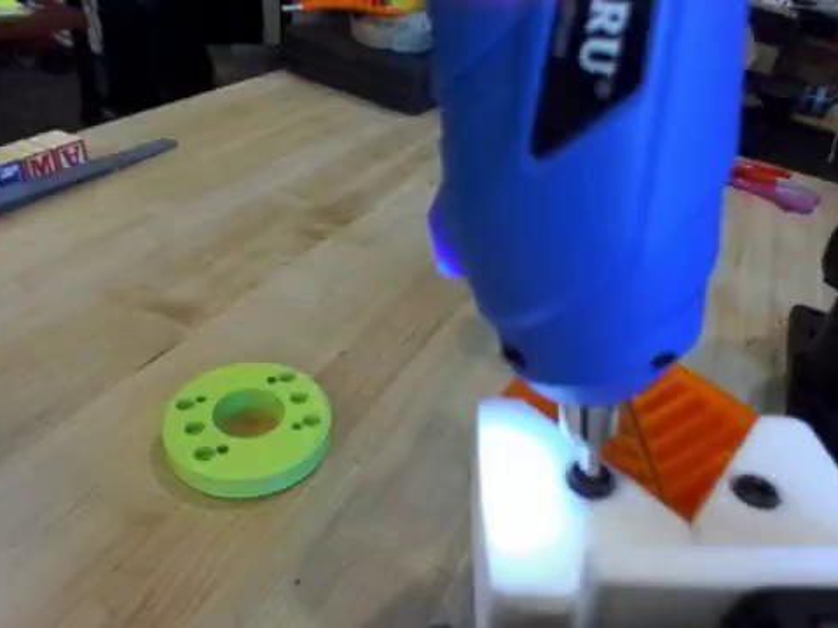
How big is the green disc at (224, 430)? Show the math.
True span: about 8.6 cm
Endpoints: (163, 430), (329, 430)
Span in the image = 329 - 163 = 166 px
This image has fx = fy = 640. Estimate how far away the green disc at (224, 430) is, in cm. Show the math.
Distance from the camera = focal length * true span / span in the image = 640 * 8.6 / 166 = 33.2 cm
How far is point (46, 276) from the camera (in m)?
0.454
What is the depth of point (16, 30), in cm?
124.5
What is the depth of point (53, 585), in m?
0.279
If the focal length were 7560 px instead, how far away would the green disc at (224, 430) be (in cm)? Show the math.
Distance from the camera = focal length * true span / span in the image = 7560 * 8.6 / 166 = 391.7 cm
